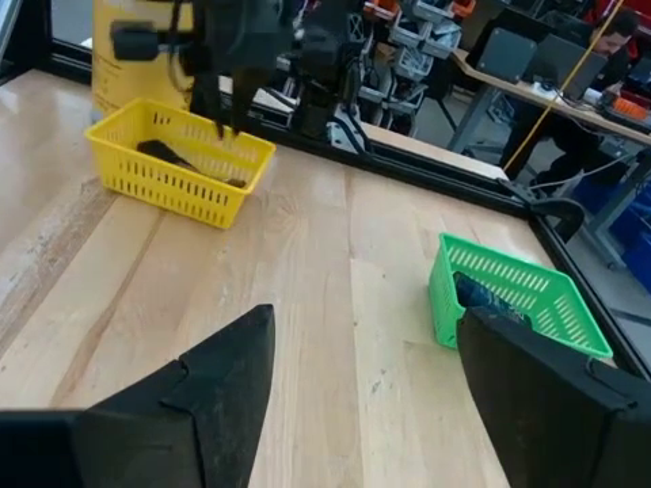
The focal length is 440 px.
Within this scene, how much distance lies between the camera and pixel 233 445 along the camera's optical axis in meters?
0.074

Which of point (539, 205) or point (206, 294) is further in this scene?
point (539, 205)

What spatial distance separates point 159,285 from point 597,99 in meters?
2.643

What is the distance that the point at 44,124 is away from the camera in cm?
46.1

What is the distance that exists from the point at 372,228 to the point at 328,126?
0.612 ft

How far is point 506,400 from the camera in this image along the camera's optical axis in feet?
0.274

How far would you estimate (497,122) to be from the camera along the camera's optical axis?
10.508 ft

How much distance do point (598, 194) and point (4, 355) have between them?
3607 millimetres

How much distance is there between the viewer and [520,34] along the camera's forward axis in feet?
6.303

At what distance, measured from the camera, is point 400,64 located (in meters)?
2.068

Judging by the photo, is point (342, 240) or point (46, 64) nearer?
point (342, 240)

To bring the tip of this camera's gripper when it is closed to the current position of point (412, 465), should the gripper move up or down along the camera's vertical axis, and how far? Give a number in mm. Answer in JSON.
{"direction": "down", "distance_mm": 131}

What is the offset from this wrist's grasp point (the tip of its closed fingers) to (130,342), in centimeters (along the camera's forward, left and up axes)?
(18.9, 14.3, -4.8)

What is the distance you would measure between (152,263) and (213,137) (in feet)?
0.589

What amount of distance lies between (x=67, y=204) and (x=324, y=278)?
237mm

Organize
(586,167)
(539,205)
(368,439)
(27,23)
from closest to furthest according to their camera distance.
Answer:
(368,439), (27,23), (539,205), (586,167)

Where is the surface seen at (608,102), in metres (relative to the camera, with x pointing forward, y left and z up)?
(2.333, -1.504, 0.753)

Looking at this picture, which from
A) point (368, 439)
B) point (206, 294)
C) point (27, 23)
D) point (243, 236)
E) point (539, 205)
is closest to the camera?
point (368, 439)

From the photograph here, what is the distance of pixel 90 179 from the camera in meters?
0.416

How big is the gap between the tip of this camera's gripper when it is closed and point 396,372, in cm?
26.5

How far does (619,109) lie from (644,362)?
242.7 cm

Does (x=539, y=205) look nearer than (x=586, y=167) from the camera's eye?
Yes

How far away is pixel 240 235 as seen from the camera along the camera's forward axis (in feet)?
1.398

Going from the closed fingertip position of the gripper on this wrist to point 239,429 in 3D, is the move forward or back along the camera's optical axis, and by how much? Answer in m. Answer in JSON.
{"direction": "back", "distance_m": 0.032}

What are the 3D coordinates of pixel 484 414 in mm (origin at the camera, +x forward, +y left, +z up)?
(93, -34, -36)

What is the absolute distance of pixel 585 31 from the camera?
1.976 meters

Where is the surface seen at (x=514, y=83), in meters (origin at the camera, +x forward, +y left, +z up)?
(2.031, -0.874, 0.742)
